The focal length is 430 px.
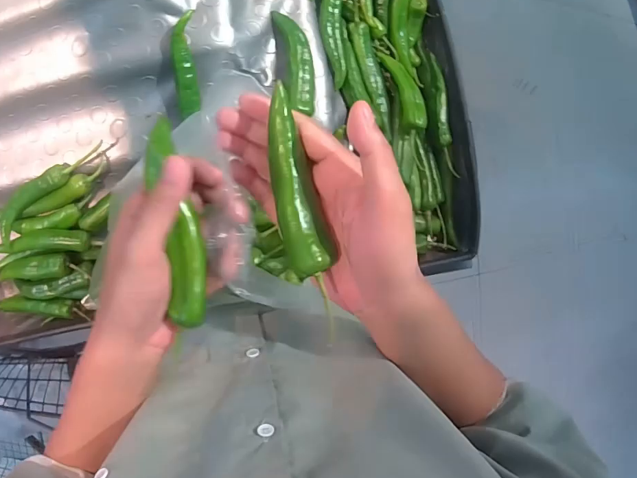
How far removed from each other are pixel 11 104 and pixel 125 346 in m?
0.370

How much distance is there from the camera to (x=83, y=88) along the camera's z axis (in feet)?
1.337

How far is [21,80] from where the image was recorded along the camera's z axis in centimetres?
37.6

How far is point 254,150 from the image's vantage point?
0.933 feet

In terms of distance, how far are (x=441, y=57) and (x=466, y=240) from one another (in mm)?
269

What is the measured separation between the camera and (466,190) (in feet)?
1.893

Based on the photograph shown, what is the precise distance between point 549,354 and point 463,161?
1524 millimetres

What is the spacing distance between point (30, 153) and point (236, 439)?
0.418m

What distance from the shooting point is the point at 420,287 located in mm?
267

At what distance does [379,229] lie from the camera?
0.765ft

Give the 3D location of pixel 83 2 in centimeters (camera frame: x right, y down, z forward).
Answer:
(-23.9, -26.1, 35.2)

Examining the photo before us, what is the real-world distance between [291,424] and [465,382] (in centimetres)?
15.6

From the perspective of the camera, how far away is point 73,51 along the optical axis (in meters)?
0.379

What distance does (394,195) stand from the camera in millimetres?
231

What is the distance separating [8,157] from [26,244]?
0.380ft

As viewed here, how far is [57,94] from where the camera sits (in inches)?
15.84

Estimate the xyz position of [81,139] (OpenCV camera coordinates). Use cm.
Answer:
(-27.5, -12.3, 43.5)

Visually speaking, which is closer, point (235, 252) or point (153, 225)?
point (153, 225)

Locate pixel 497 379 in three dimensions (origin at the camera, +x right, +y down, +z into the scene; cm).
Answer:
(16.8, 12.5, 35.1)
